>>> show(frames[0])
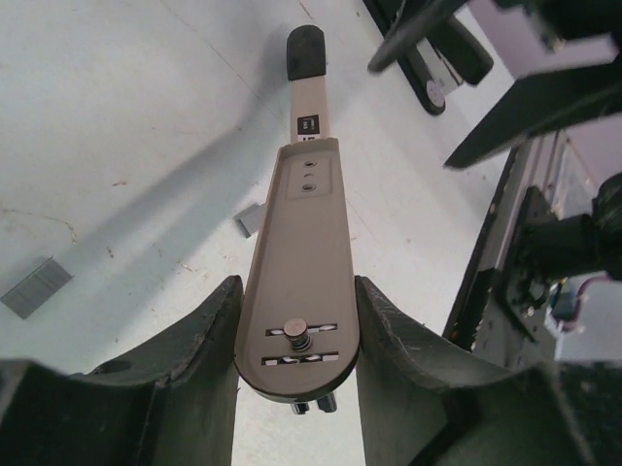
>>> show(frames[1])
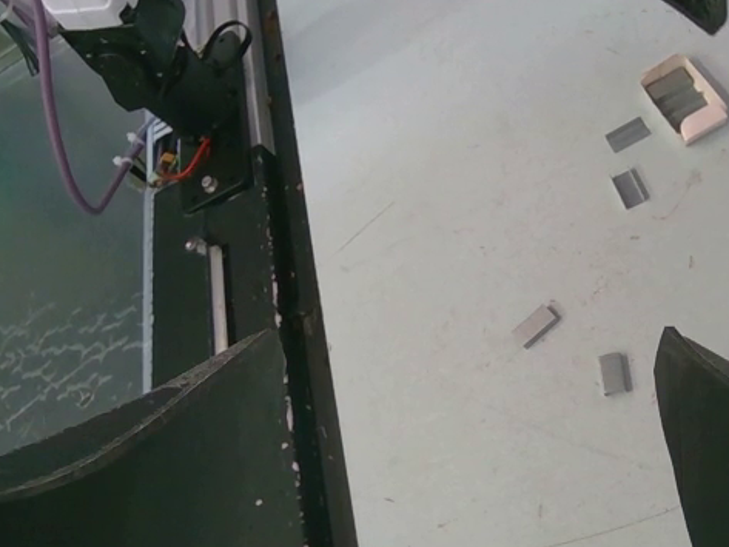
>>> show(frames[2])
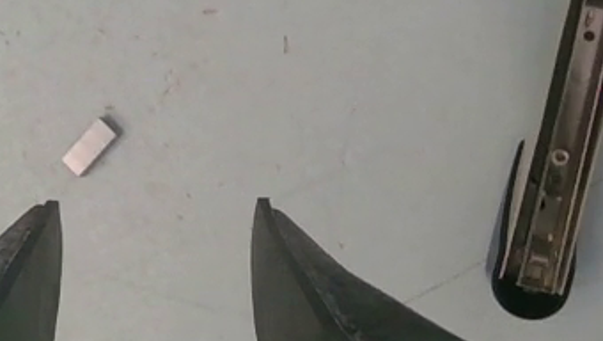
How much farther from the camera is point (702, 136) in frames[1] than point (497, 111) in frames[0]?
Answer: 14 centimetres
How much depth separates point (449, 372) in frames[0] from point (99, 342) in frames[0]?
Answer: About 12 centimetres
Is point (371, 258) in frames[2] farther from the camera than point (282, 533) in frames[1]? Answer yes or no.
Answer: No
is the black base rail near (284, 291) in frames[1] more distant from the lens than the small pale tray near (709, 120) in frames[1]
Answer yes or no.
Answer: Yes
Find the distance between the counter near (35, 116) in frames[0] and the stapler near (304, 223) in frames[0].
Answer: About 14 centimetres
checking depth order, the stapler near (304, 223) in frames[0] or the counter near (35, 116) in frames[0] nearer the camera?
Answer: The stapler
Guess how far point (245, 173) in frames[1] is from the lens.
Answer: About 58 centimetres
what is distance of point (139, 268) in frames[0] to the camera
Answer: About 21 centimetres
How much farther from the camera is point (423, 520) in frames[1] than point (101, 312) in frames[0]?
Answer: 19 centimetres
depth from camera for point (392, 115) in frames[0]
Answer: About 39 centimetres
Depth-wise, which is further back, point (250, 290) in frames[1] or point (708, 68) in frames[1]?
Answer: Point (250, 290) in frames[1]
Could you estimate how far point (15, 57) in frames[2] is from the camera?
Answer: About 34 centimetres
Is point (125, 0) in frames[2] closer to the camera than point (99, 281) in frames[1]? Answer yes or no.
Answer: Yes
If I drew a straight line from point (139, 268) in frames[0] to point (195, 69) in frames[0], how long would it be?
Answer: About 14 centimetres
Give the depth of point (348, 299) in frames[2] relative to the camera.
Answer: About 10 centimetres
